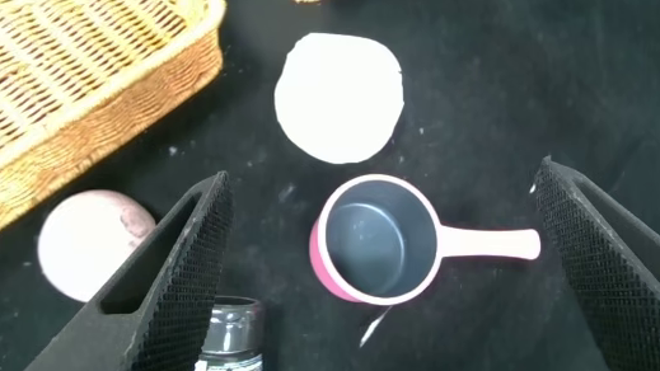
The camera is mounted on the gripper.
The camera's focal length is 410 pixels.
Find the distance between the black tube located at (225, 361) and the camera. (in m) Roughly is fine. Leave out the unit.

0.24

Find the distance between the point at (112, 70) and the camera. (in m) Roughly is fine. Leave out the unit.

0.31

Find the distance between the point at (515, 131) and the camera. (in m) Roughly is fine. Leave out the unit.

0.39

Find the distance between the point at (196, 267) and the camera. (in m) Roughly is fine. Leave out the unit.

0.10

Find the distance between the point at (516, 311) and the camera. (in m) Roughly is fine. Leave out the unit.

0.33

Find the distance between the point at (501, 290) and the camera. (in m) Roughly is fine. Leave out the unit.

0.34

